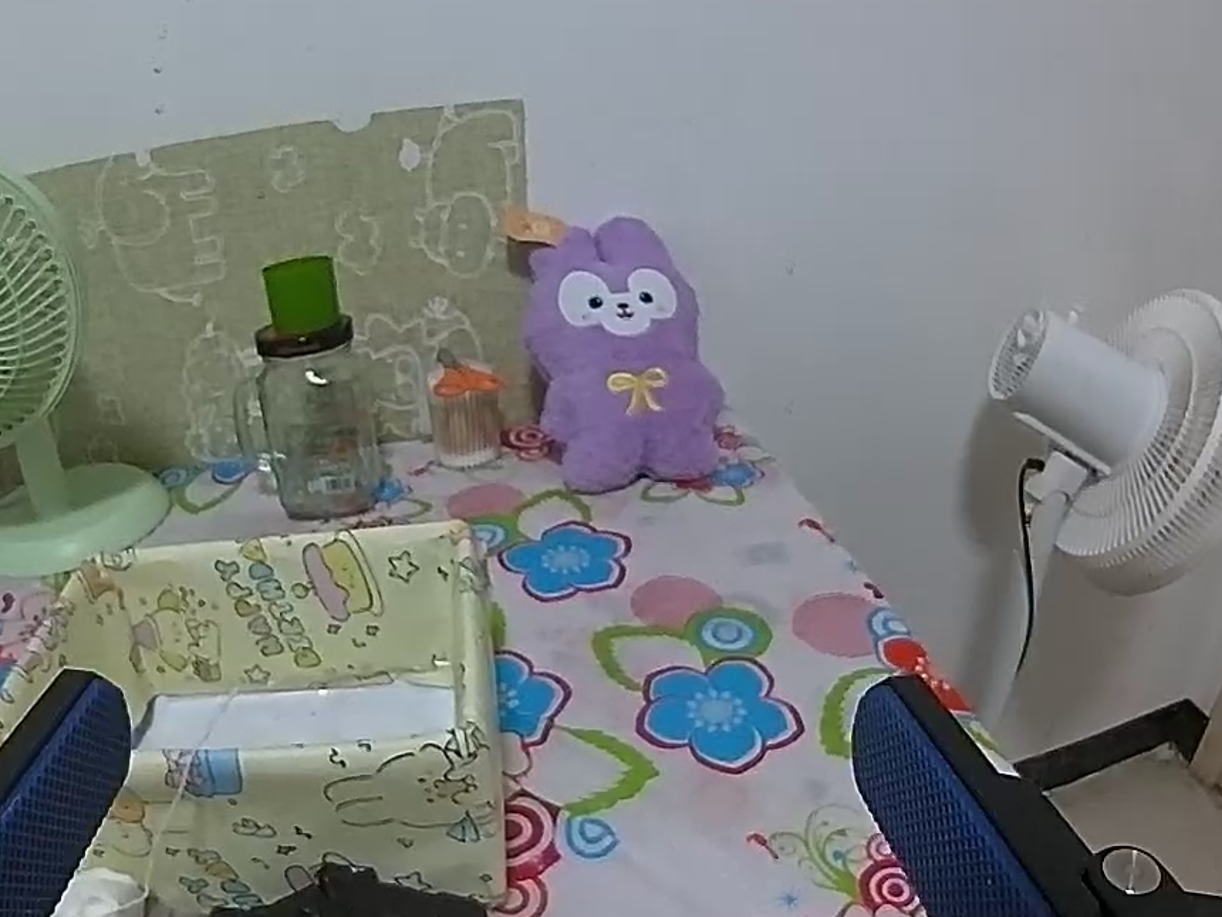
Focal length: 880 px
Input: If the frame were rotated by one half-turn, where would the white fan sit relative to the purple plush, right or left?
Output: left
Input: A person stands across from the camera looking straight at it. To that person, is the white fan on the left or right side of the purple plush?
Output: left
